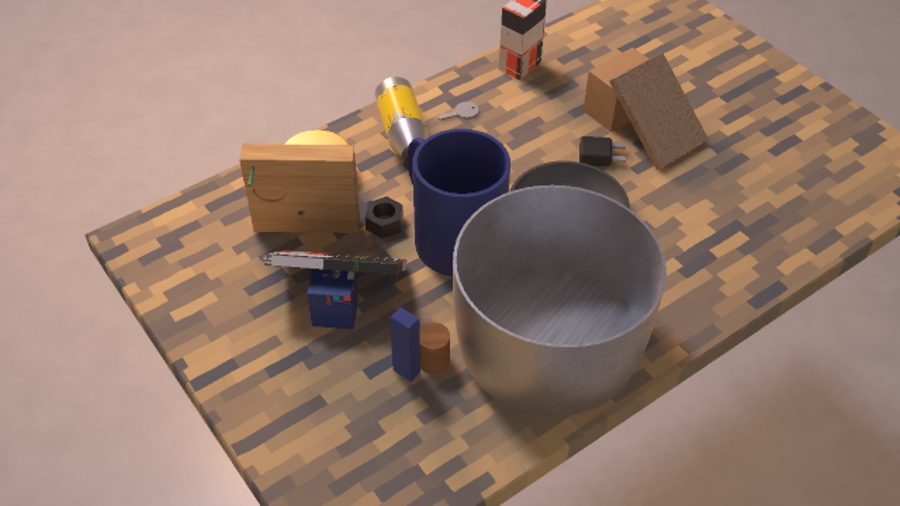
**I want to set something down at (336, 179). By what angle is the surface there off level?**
About 90 degrees

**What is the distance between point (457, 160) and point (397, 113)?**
About 5.4 inches

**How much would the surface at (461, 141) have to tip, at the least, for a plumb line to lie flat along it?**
About 0 degrees

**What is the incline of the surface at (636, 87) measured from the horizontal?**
About 38 degrees

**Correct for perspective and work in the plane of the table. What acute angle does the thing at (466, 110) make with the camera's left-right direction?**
About 42 degrees

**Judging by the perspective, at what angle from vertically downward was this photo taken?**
About 41 degrees

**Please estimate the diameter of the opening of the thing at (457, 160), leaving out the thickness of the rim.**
About 3.5 inches

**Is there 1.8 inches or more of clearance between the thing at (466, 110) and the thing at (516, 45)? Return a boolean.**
True

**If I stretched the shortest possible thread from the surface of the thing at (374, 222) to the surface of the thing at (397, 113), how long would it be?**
About 2.0 inches

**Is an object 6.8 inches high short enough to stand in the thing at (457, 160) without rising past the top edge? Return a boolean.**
False

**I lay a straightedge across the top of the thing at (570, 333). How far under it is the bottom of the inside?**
About 4.5 inches

